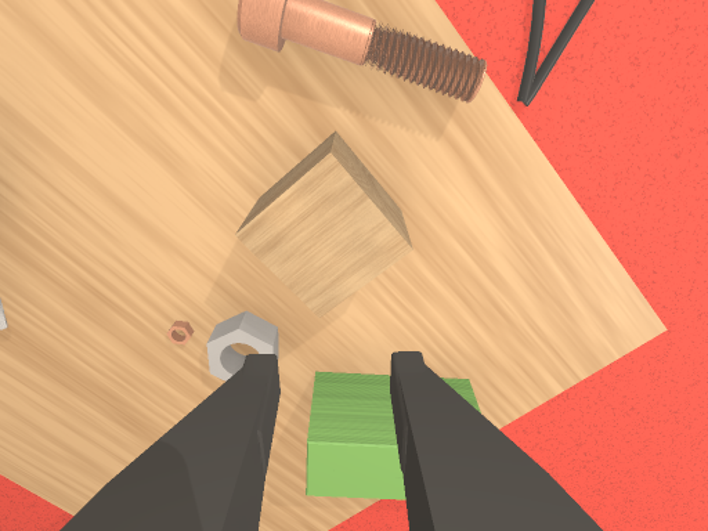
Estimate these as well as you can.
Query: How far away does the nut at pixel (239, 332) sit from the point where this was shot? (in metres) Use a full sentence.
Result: From the viewpoint of this photo, the nut at pixel (239, 332) is 0.256m away.
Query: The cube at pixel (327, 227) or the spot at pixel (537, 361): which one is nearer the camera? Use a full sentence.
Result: The cube at pixel (327, 227) and the spot at pixel (537, 361) differ in depth, and the closer of them is the cube at pixel (327, 227).
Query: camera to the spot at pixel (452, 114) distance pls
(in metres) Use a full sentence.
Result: The z-distance from the camera to the spot at pixel (452, 114) is 0.224m.
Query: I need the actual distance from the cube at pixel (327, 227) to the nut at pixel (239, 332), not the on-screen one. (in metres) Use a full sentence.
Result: The distance from the cube at pixel (327, 227) to the nut at pixel (239, 332) is 0.101m.
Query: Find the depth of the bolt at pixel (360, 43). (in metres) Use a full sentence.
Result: In this image, the depth of the bolt at pixel (360, 43) is roughly 0.188m.
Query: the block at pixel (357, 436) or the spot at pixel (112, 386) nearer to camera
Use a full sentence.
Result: Between the block at pixel (357, 436) and the spot at pixel (112, 386), the one more in the foreground is the block at pixel (357, 436).
